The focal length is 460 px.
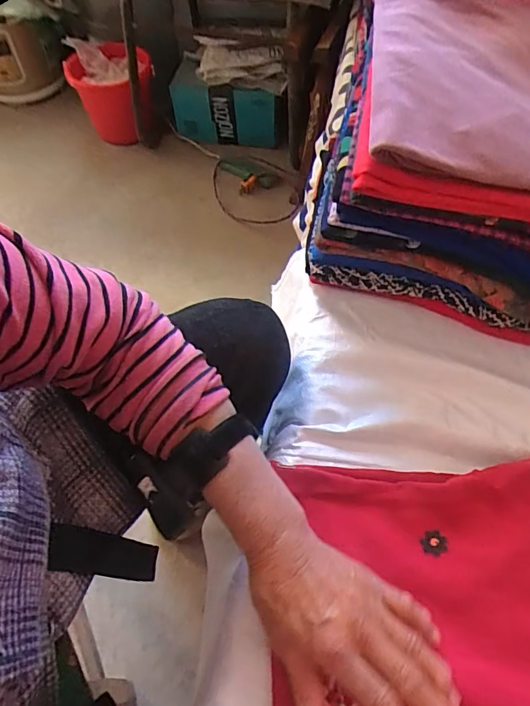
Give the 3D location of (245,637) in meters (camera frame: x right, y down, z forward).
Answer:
(-0.016, 0.228, 0.371)

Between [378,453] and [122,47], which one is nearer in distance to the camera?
[378,453]

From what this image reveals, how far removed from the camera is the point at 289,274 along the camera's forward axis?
2.053 ft

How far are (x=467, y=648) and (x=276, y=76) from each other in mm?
1207

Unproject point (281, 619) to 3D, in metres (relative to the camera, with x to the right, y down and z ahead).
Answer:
(0.012, 0.188, 0.327)

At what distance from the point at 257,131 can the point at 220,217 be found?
27.5cm

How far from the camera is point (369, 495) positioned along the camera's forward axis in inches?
16.41

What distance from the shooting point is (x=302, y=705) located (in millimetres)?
318

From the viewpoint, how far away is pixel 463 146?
401 millimetres

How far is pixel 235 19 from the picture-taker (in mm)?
1169

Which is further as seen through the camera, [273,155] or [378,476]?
[273,155]

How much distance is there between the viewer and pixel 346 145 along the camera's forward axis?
0.495 meters

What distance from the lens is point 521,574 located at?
0.395m

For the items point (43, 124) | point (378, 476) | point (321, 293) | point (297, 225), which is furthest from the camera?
point (43, 124)

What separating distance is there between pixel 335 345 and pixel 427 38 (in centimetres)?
32.2

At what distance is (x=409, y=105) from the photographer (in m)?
0.415

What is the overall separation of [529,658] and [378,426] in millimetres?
215

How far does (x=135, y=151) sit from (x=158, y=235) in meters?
0.261

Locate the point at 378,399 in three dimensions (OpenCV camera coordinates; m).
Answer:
(0.117, 0.048, 0.478)

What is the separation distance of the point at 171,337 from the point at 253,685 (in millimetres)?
277

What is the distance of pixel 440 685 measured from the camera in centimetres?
31.7

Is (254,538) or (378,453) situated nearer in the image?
(254,538)

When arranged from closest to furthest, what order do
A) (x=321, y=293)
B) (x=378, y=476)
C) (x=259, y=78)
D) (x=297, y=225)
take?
(x=378, y=476) < (x=321, y=293) < (x=297, y=225) < (x=259, y=78)
